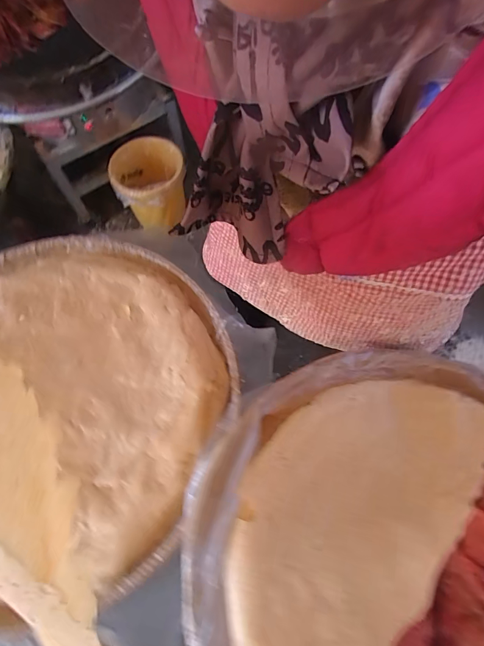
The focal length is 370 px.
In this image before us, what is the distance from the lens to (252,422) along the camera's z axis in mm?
644

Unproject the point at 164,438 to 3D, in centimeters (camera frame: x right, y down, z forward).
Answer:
(-15.5, 23.0, 73.4)

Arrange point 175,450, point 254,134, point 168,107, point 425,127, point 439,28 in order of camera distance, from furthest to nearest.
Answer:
1. point 168,107
2. point 175,450
3. point 254,134
4. point 425,127
5. point 439,28

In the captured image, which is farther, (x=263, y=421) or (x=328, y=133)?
(x=263, y=421)

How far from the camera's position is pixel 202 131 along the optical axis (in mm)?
306

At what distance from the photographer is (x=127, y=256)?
3.118 ft

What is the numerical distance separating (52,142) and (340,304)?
3.235 ft

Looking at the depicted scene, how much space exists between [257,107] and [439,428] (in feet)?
2.02

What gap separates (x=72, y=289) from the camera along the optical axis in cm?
85.3

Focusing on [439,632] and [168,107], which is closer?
[439,632]

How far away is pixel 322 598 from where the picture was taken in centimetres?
53.0

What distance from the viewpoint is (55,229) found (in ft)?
4.42

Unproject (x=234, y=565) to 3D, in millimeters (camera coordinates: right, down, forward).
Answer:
(-11, 362, 550)

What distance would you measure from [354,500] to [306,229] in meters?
0.50

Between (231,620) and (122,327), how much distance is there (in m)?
0.58

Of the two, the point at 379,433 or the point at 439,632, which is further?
the point at 379,433

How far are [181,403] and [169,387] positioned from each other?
4.5 cm

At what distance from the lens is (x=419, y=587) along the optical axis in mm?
540

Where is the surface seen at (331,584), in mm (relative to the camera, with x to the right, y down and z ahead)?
(132, 382, 538)

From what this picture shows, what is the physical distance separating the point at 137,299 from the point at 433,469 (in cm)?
68.2

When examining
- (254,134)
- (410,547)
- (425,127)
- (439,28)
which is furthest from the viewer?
(410,547)

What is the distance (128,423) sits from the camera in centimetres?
75.0

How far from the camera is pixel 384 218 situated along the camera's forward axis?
214 millimetres
